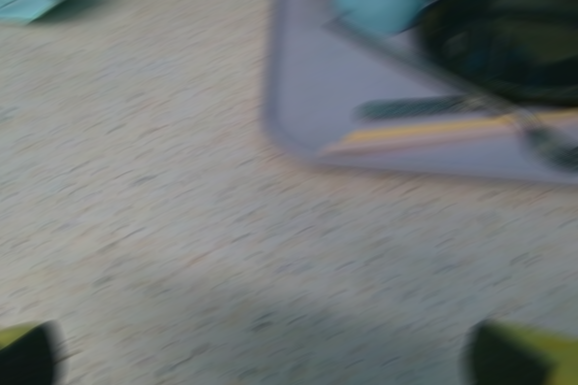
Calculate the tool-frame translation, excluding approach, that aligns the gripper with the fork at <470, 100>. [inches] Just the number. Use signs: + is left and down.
(-5.4, -0.1)
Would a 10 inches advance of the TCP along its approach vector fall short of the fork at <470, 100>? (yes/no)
No
